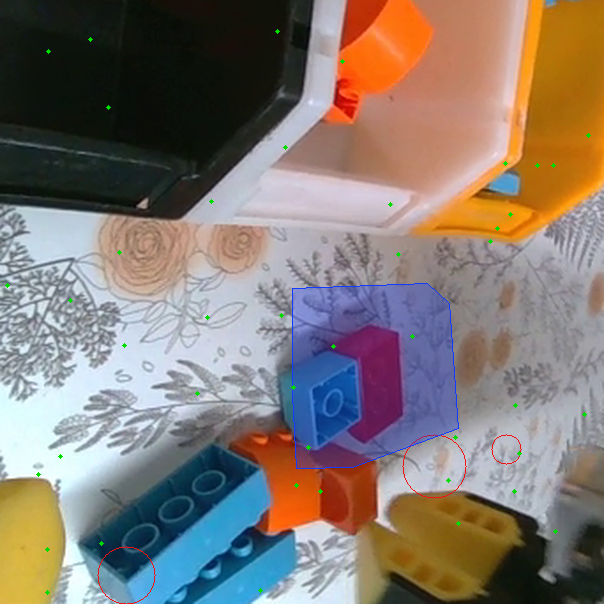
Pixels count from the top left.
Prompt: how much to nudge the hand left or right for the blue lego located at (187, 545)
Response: left 66 millimeters

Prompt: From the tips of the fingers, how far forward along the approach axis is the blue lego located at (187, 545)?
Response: 105 millimeters

